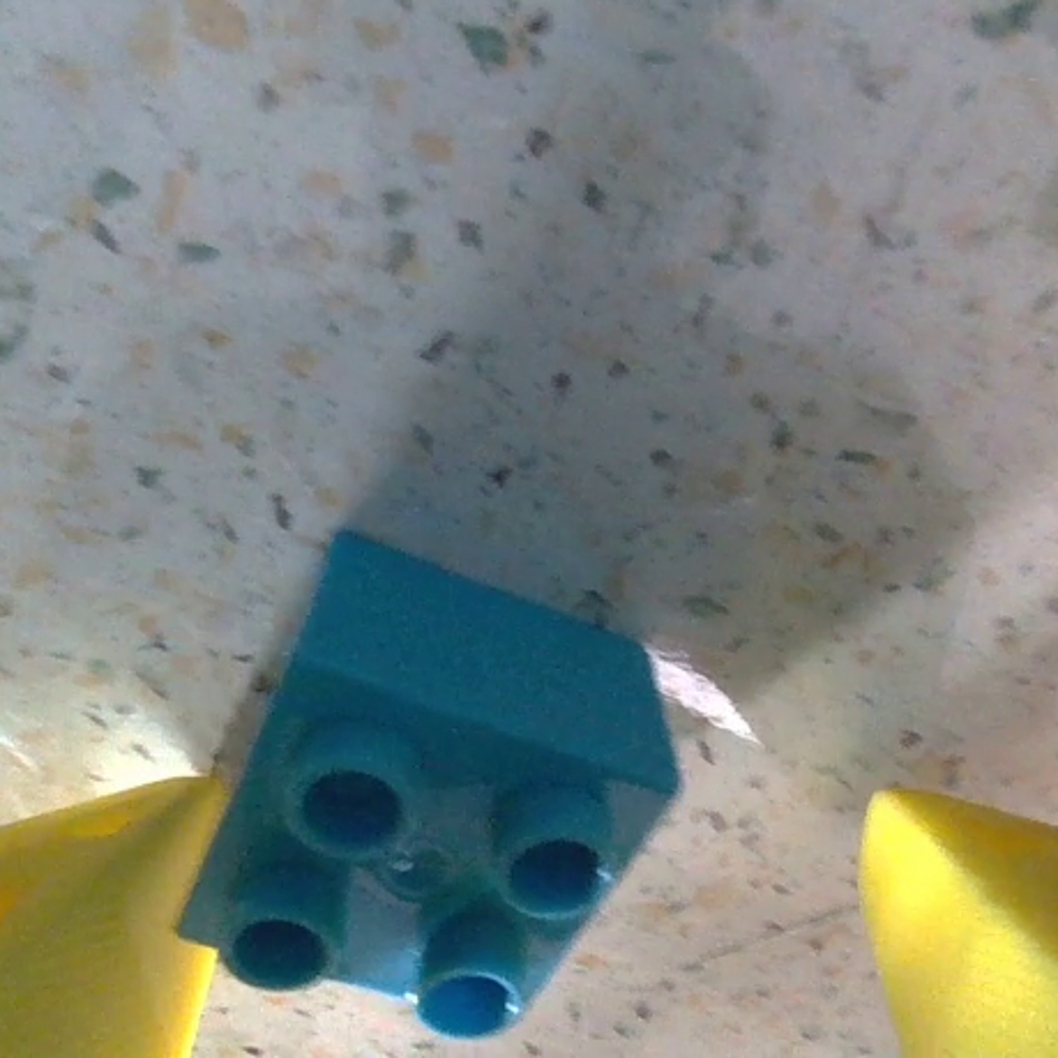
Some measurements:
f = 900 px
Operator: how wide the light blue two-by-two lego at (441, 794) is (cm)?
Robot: 3.0 cm
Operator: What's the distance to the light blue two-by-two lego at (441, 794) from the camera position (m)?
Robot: 0.070 m
